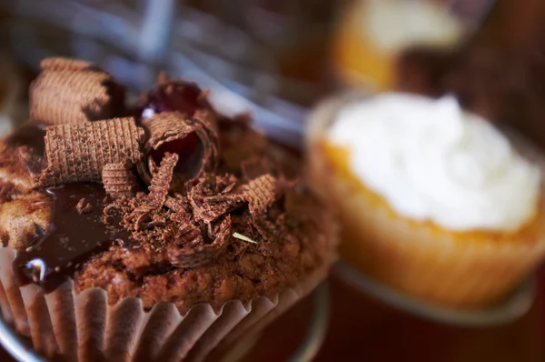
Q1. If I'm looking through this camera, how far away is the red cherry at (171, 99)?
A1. 6.0 inches.

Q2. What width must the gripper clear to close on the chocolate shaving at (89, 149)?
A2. 0.4 inches.

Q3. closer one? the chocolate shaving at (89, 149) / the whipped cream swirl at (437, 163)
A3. The chocolate shaving.

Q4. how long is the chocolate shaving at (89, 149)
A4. 0.8 inches.

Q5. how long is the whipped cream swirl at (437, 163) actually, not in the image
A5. 2.2 inches.

